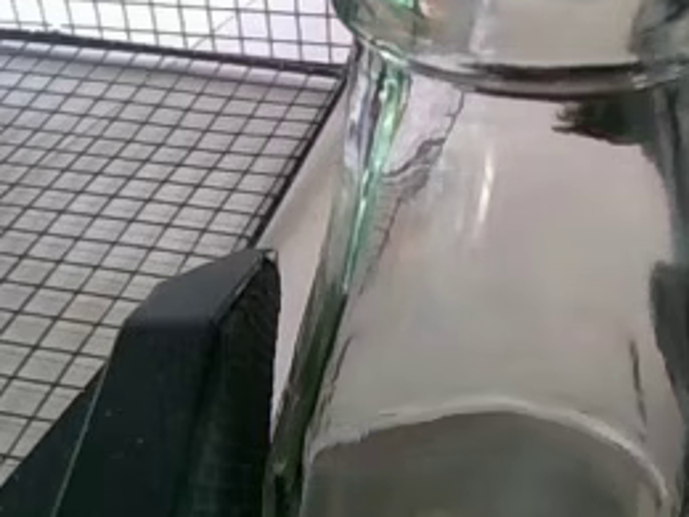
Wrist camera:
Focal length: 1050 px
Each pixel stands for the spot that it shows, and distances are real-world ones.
- range point (120,22) to point (141,356): 0.40 m
- point (393,192) to point (131,475) straight line: 0.03 m
- point (393,192) depth from viewpoint: 0.08 m
- measured depth of point (677,33): 0.07 m
- front-most of point (131,475), point (178,306): point (131,475)
- depth excess of point (120,22) over point (141,356): 0.37 m
